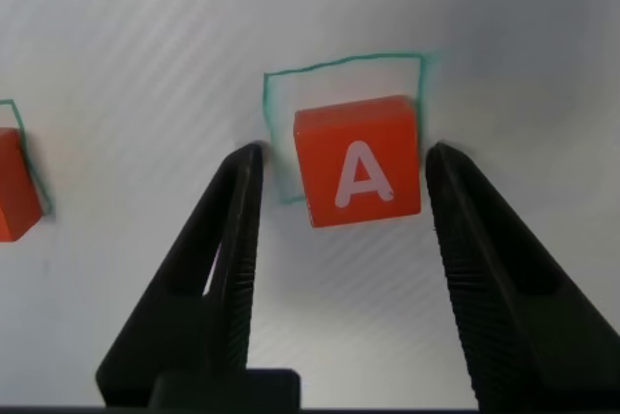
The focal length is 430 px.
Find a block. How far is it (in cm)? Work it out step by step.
Location: (356, 160)
Edge pixels: (351, 101), (367, 219)
Size in the image = √((367 − 351)² + (219 − 101)²) = 119 px
Actual size ≈ 3.1 cm
Distance = focal length × actual size ÷ size in the image = 430 × 3.1 ÷ 119 = 11.2 cm
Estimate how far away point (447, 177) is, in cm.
10.4
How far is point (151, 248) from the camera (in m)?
0.14
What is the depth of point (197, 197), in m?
0.13
